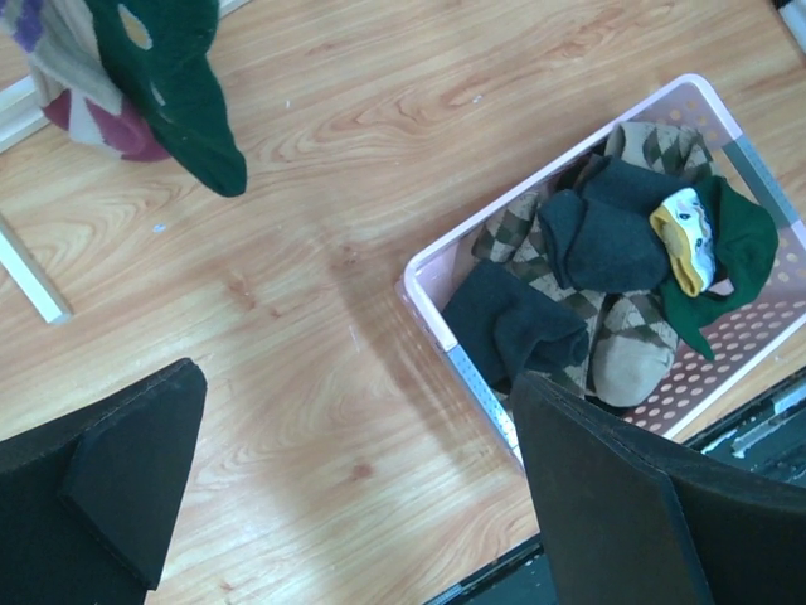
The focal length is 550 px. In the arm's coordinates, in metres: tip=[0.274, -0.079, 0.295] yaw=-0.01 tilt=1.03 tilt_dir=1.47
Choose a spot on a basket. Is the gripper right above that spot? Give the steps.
Basket: pixel (746, 334)
Going straight down, the gripper lands at: (304, 382)
Gap right in the image ≈ 0.349 m
Gap up in the image ≈ 0.045 m
Image right, in the arm's axes = (cos(yaw), sin(yaw)) = (cos(-0.01), sin(-0.01)) = (1.000, -0.010)
Image up, in the arm's axes = (-sin(yaw), cos(yaw)) = (0.010, 1.000)
Move = gap right × image right + gap up × image up = 0.349 × (1.000, -0.010) + 0.045 × (0.010, 1.000) = (0.349, 0.042) m
Target = tip + move = (0.274, -0.079) + (0.349, 0.042) = (0.623, -0.037) m
Length of the move = √(0.349² + 0.042²) = 0.352 m
Lined up (within 0.02 m)? 0.352 ≥ 0.02, so no
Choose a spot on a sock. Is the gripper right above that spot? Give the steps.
Sock: pixel (679, 223)
Going straight down, the gripper lands at: (304, 382)
Gap right in the image ≈ 0.250 m
Gap up in the image ≈ 0.115 m
Image right, in the arm's axes = (cos(yaw), sin(yaw)) = (cos(-0.01), sin(-0.01)) = (1.000, -0.010)
Image up, in the arm's axes = (-sin(yaw), cos(yaw)) = (0.010, 1.000)
Move = gap right × image right + gap up × image up = 0.250 × (1.000, -0.010) + 0.115 × (0.010, 1.000) = (0.251, 0.113) m
Target = tip + move = (0.274, -0.079) + (0.251, 0.113) = (0.525, 0.034) m
Length of the move = √(0.251² + 0.113²) = 0.275 m
Lined up (within 0.02 m)? 0.275 ≥ 0.02, so no
